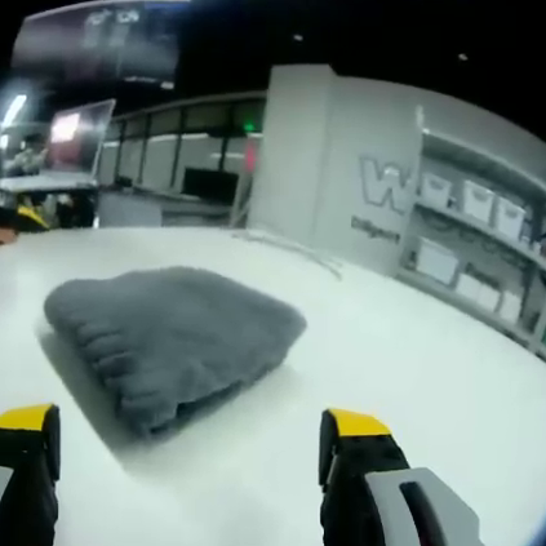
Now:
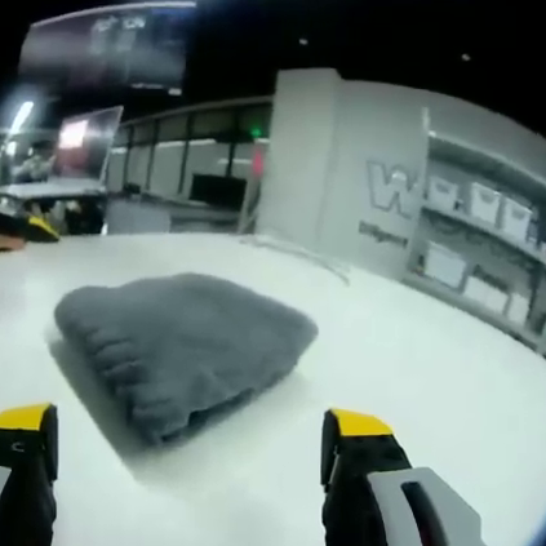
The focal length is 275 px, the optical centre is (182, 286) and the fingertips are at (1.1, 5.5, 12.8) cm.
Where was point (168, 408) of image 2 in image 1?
[155, 400]
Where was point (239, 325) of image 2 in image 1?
[228, 319]
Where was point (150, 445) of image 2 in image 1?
[139, 437]
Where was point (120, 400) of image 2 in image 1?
[110, 392]
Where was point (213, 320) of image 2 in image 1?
[203, 314]
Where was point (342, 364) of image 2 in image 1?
[333, 358]
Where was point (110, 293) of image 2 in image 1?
[100, 286]
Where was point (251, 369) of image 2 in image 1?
[239, 362]
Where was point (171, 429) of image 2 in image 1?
[159, 421]
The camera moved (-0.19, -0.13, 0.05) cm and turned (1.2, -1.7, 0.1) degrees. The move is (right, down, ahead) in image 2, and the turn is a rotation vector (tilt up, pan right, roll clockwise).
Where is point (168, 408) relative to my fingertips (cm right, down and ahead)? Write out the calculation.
In image 1: (155, 400)
Lens distortion: small
Corrected for the turn = (155, 400) rotated by (-1.2, 1.7, -0.1) degrees = (163, 407)
Parallax in x = 163 − 168 = -5 px, too small to triangulate
Depth by eye ≈ 13.9 cm
Right of the camera ≈ -0.7 cm
Down from the camera ≈ 6.6 cm
From the fingertips = (right, down, depth) − fingertips = (-0.7, 6.6, 13.9) − (1.1, 5.5, 12.8) = (-1.8, 1.1, 1.1) cm
If I closed now, would that point be between the fingertips? maybe
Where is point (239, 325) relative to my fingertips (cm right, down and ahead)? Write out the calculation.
In image 1: (228, 319)
Lens distortion: small
Corrected for the turn = (228, 319) rotated by (-1.2, 1.7, -0.1) degrees = (237, 325)
Parallax in x = 237 − 239 = -2 px, too small to triangulate
Depth by eye ≈ 21.4 cm
Right of the camera = (x − centre x) × depth ÷ focal length = (239 − 182) × 21.4 ÷ 275 = 4.4 cm
Down from the camera = (y − centre y) × depth ÷ focal length = (325 − 286) × 21.4 ÷ 275 = 3.0 cm
From the fingertips = (right, down, depth) − fingertips = (4.4, 3.0, 21.4) − (1.1, 5.5, 12.8) = (3.3, -2.5, 8.6) cm
If I closed now, would that point be between the fingertips? no
